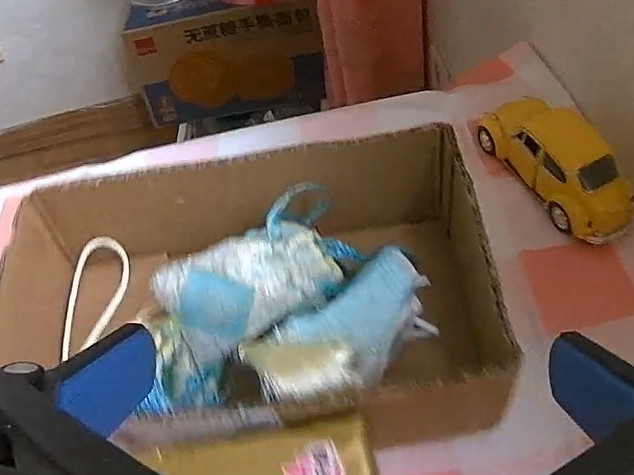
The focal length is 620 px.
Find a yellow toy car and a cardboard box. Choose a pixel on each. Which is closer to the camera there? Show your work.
Yellow toy car: pixel (557, 151), depth: about 32.2 cm
Cardboard box: pixel (199, 58), depth: about 98.2 cm
Compare the depths: 32.2 < 98.2
Closer: yellow toy car
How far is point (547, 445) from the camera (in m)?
0.25
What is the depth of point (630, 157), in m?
0.34
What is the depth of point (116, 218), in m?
0.31
